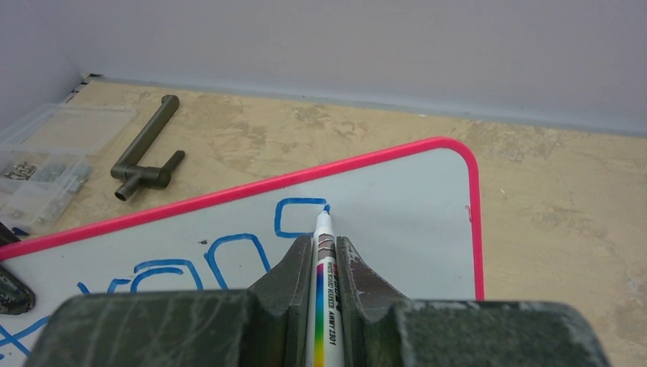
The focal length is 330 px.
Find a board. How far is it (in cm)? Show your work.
Location: (205, 242)
Edge pixels: (22, 280), (479, 215)
Size in pixels = √((479 - 22)² + (280 - 215)²) = 462 px
True size ≈ 24.6 cm
Depth = focal length · true size / size in pixels = 330 · 24.6 / 462 = 17.6 cm
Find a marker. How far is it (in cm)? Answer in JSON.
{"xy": [324, 342], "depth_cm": 8.6}
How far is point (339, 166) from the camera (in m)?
0.174
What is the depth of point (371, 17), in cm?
49.8
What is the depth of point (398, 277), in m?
0.198
